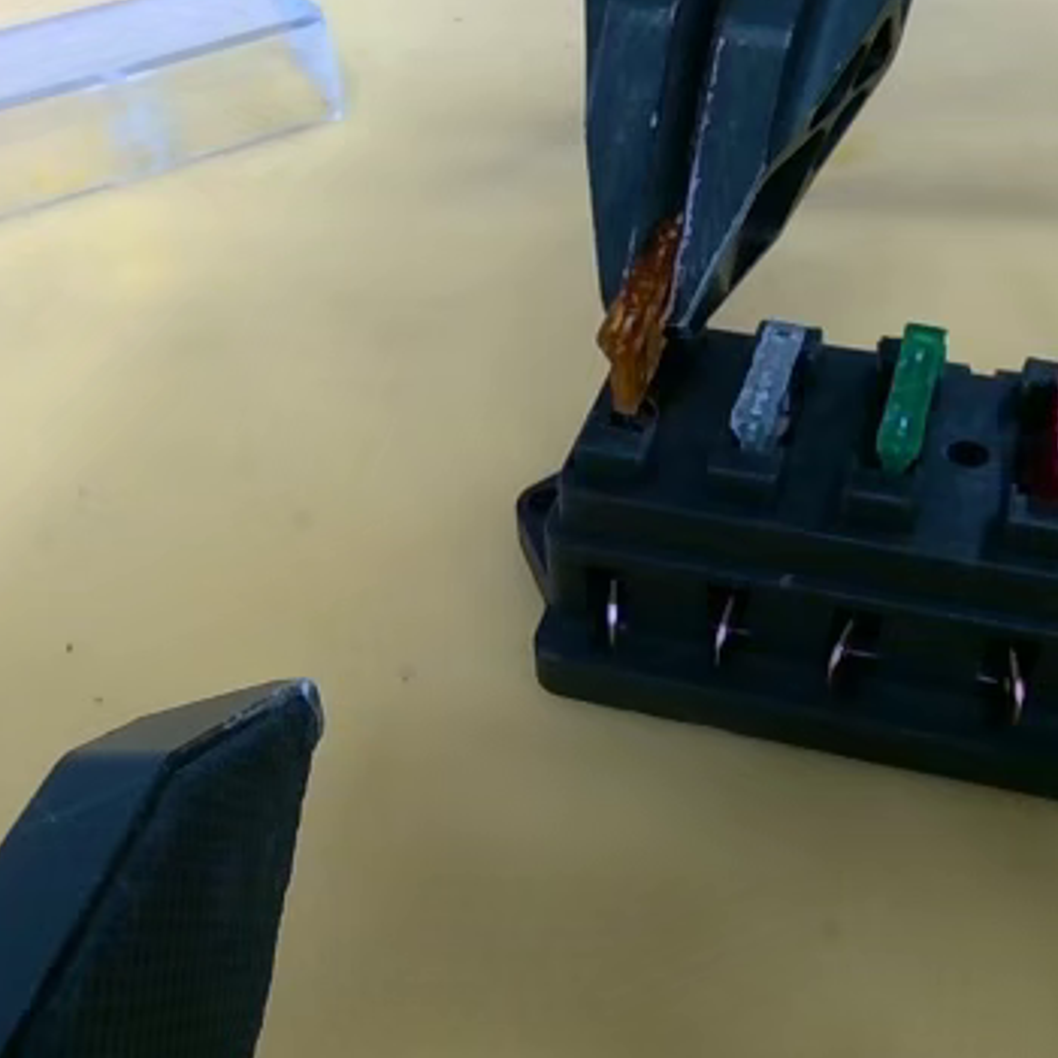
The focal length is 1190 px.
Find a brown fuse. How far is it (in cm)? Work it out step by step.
Position in the image: (639, 324)
Edges: (620, 412), (645, 247)
Size in the image = sqrt((645 - 620)**2 + (412 - 247)**2) = 167 px
Physical size ~ 1.8 cm
Depth = focal length * physical size / size in the image = 1190 * 1.8 / 167 = 12.8 cm
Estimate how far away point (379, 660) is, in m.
0.158
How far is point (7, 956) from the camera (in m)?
0.061
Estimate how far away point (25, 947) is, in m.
0.061
